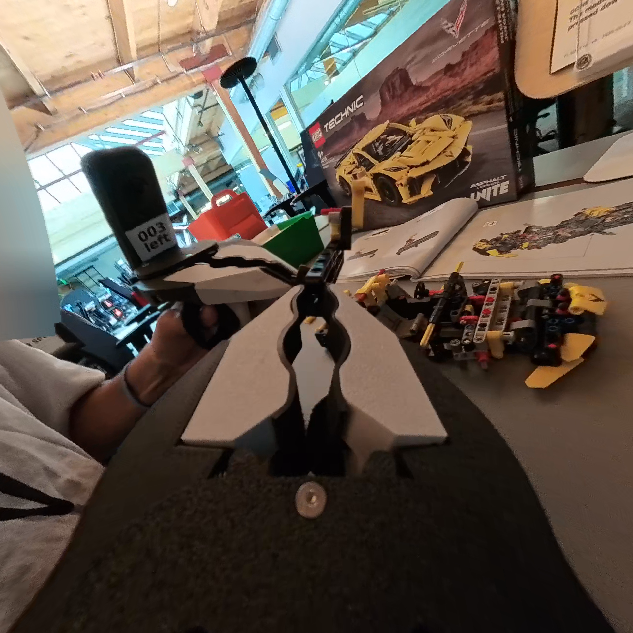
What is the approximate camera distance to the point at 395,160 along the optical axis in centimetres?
49.4

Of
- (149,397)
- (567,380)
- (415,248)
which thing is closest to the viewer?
(567,380)

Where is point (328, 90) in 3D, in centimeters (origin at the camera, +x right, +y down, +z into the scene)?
(22.2, -406.5, 477.7)

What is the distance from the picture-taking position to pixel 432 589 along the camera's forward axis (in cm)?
4.0

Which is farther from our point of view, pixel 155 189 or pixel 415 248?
pixel 415 248

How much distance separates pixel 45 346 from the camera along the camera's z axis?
54.7 cm

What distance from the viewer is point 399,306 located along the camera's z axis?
268 millimetres

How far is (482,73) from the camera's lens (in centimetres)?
34.3

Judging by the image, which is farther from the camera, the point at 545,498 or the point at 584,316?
the point at 584,316

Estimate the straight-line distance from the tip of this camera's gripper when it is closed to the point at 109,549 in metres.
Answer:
0.125

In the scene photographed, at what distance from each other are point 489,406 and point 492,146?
0.389 meters

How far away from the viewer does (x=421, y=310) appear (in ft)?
0.842

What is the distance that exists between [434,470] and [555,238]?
34.4cm

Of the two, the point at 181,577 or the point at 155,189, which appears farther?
the point at 155,189

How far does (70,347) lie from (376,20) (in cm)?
546.7

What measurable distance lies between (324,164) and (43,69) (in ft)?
16.970

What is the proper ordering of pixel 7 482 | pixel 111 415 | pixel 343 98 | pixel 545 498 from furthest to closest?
pixel 343 98 > pixel 111 415 > pixel 7 482 > pixel 545 498

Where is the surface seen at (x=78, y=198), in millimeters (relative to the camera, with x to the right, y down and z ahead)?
(-4249, -2102, 4750)

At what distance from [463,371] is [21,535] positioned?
34.5 cm

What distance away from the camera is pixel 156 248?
0.776ft

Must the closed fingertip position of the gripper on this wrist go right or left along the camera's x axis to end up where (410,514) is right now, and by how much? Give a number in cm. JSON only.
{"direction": "right", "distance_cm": 1.8}

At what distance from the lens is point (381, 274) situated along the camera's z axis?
0.283m

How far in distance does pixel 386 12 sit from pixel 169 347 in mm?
5463

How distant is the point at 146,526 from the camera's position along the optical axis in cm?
4.6

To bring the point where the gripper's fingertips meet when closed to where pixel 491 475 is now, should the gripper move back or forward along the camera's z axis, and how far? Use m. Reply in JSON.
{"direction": "back", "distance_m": 0.095}

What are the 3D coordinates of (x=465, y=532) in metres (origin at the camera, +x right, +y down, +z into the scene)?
(0.026, 0.037, 0.045)

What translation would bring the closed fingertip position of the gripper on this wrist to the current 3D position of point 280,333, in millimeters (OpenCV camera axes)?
(-13, 21, -54)
